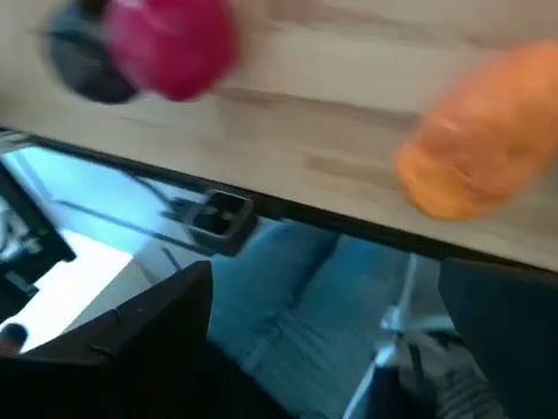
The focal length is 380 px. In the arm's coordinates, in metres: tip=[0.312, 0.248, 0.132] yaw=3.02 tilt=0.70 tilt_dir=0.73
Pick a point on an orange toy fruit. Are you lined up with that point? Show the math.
Orange toy fruit: pixel (493, 134)
Spot straight below the gripper: (445, 69)
Offset right in the picture ≈ 0.030 m
Offset up in the picture ≈ 0.005 m (measured in the arm's xy plane; from this camera angle, the point appears below the landing spot)
Picture right, in the arm's axes = (cos(yaw), sin(yaw)) = (cos(3.02), sin(3.02)) = (-0.993, 0.121)
Picture up, in the arm's axes = (-sin(yaw), cos(yaw)) = (-0.121, -0.993)
Move = offset right * picture right + offset up * picture up = 0.030 * (-0.993, 0.121) + 0.005 * (-0.121, -0.993) = (-0.030, -0.001) m
Goal = tip + move = (0.312, 0.248) + (-0.030, -0.001) = (0.282, 0.247) m
Distance to move = sqrt((-0.030)^2 + (-0.001)^2) = 0.030 m
Lined up (within 0.02 m)? 0.030 >= 0.02, so no
